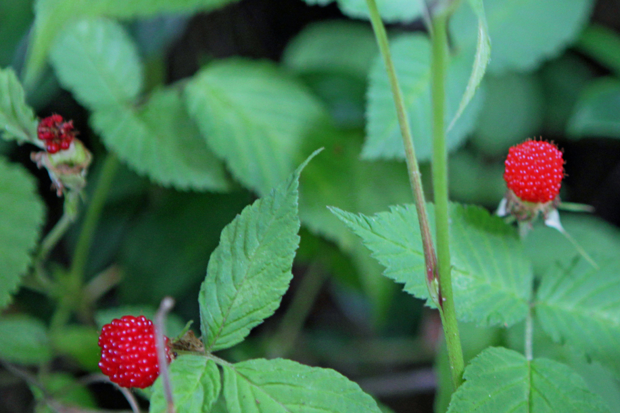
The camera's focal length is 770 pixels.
(1) depth from camera for the green leaf seen at (x=470, y=259)
Tell me briefly.
Solution: Looks like 18.0 cm.
(2) How far does the camera sit from the spot at (x=238, y=96)? Tell me briefly.
Solution: I'd estimate 24.0 cm.
(3) between the plant branch seen at (x=444, y=200) and the spot at (x=468, y=211) which is further from camera
Tell me briefly.
Solution: The spot at (x=468, y=211) is more distant.
(4) What is the Euclidean distance between the spot at (x=468, y=211) and the plant branch seen at (x=444, y=200)? Tell me briefly.
Solution: roughly 3.1 cm
(5) Which is closer: the spot at (x=375, y=101), the ripe red raspberry seen at (x=130, y=351)? Tell me briefly.
Solution: Going with the ripe red raspberry seen at (x=130, y=351).
(6) Tell me the distance between the camera and the spot at (x=584, y=304). Tell me briefly.
Solution: 18.5 cm or so.
